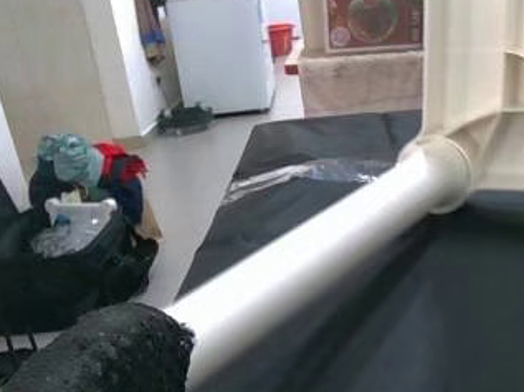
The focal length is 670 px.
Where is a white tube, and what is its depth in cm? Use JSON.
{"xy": [247, 300], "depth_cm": 30.0}
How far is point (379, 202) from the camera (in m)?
0.383
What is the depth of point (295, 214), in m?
0.470
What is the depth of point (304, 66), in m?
1.156
